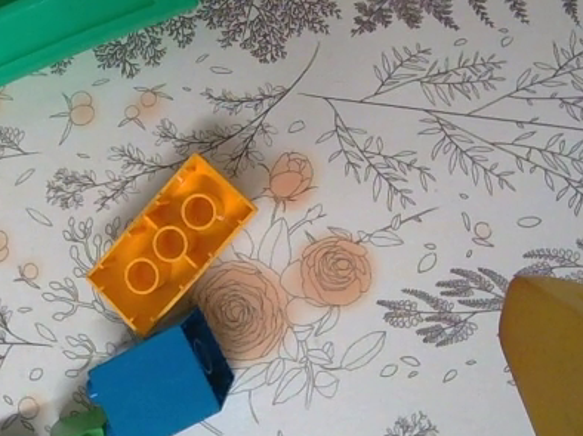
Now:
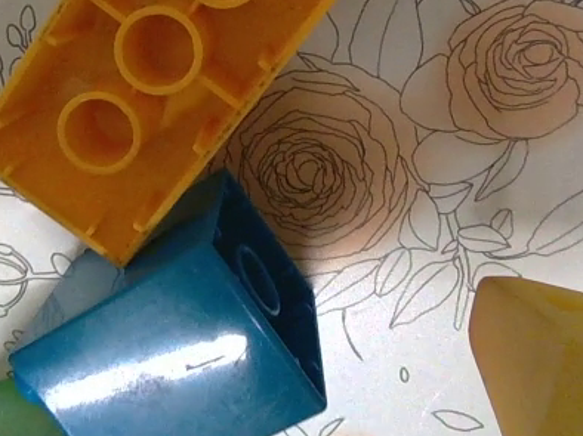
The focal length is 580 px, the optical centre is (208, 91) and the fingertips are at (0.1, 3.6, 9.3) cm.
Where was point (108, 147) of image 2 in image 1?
[145, 282]
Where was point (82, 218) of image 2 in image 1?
[129, 313]
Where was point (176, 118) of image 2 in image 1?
[176, 274]
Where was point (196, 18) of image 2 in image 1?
[186, 233]
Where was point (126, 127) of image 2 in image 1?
[153, 275]
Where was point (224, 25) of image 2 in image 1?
[197, 237]
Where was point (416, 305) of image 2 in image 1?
[286, 392]
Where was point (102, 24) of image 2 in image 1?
[149, 230]
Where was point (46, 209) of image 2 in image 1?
[113, 309]
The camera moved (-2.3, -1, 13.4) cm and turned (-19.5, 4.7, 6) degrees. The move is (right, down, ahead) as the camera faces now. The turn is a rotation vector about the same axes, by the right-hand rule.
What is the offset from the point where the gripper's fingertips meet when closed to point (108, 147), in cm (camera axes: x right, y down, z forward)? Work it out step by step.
Same point in image 1: (145, 282)
Lens distortion: small
Corrected for the turn = (145, 282) rotated by (19.5, -4.7, -6) degrees = (110, 87)
Parallax in y = 87 - 147 = -60 px
Pixels from centre = 87 - 91 = -4 px
Depth = (focal length * move down - pixels from centre * move ahead) / parallax = (580 * (-1) - (-4) * 13.4) / (-60) = (-580 - (-53.6)) / (-60) = -526.4 / (-60) = 8.8 cm
Right of the camera = (x - centre x) * depth / focal length = (108 - 208) * 8.8 / 580 = -1.5 cm
Down from the camera = (y - centre y) * depth / focal length = (147 - 91) * 8.8 / 580 = 0.8 cm
From the fingertips = (right, down, depth) - fingertips = (-1.5, 0.8, 8.8) - (0.1, 3.6, 9.3) = (-1.6, -2.8, -0.5) cm
Would closing now pinch that exact spot? no
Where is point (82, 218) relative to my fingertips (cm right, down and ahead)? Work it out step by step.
Same point in image 1: (129, 313)
Lens distortion: small
Corrected for the turn = (129, 313) rotated by (19.5, -4.7, -6) degrees = (99, 116)
Parallax in y = 116 - 218 = -102 px
Pixels from centre = 116 - 91 = 25 px
Depth = (focal length * move down - pixels from centre * move ahead) / parallax = (580 * (-1) - 25 * 13.4) / (-102) = (-580 - 335) / (-102) = -915 / (-102) = 9.0 cm
Right of the camera = (x - centre x) * depth / focal length = (82 - 208) * 9.0 / 580 = -2.0 cm
Down from the camera = (y - centre y) * depth / focal length = (218 - 91) * 9.0 / 580 = 2.0 cm
From the fingertips = (right, down, depth) - fingertips = (-2.0, 2.0, 9.0) - (0.1, 3.6, 9.3) = (-2.1, -1.6, -0.3) cm
Would closing now pinch that exact spot? maybe
